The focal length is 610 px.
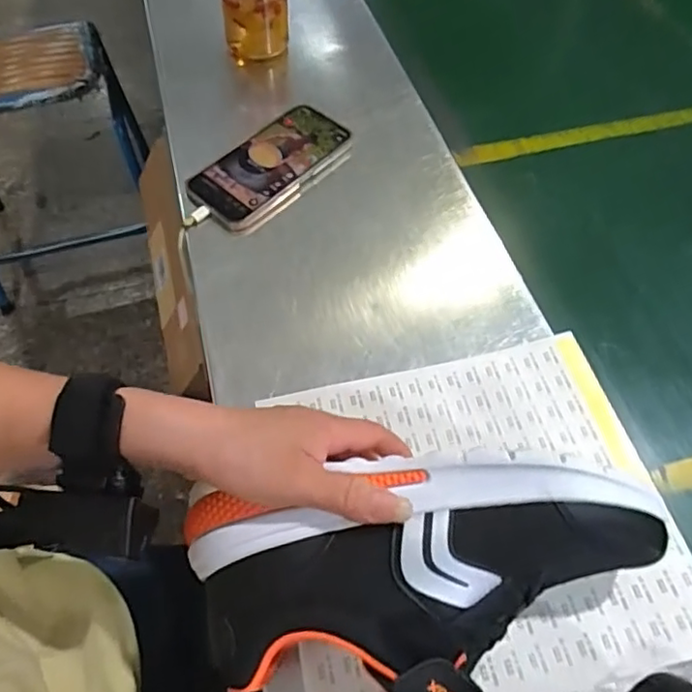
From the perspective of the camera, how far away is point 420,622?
32.1 cm

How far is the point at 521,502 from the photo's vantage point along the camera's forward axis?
0.332 meters

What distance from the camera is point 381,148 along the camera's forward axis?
0.589 m

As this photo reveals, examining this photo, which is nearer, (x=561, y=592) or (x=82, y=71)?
(x=561, y=592)

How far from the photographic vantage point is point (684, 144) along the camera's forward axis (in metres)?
0.648

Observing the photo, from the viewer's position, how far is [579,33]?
61.33 inches

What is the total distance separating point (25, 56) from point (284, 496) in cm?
101.1

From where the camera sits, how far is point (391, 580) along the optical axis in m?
0.321

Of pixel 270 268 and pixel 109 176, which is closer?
pixel 270 268

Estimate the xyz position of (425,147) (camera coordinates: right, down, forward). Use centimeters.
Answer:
(7.6, -19.5, 58.4)

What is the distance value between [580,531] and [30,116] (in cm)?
161.4

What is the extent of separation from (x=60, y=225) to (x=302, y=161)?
1.033 metres

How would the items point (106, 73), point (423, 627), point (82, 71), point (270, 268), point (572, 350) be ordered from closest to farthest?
point (423, 627) → point (572, 350) → point (270, 268) → point (82, 71) → point (106, 73)

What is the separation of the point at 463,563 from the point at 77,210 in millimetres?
1308

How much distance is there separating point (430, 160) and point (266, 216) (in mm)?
169

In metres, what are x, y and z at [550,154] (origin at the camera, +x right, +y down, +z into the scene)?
(0.209, -0.200, 0.627)

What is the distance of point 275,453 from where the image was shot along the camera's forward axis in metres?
0.319

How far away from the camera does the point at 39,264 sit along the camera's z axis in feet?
4.337

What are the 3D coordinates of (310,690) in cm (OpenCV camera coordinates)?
(-2.2, 19.0, 36.5)

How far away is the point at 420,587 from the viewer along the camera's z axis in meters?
0.320

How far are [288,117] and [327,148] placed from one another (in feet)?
0.168

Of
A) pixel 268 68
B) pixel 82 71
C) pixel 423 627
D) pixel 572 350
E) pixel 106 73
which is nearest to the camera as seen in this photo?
pixel 423 627

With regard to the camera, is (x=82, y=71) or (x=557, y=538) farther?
(x=82, y=71)
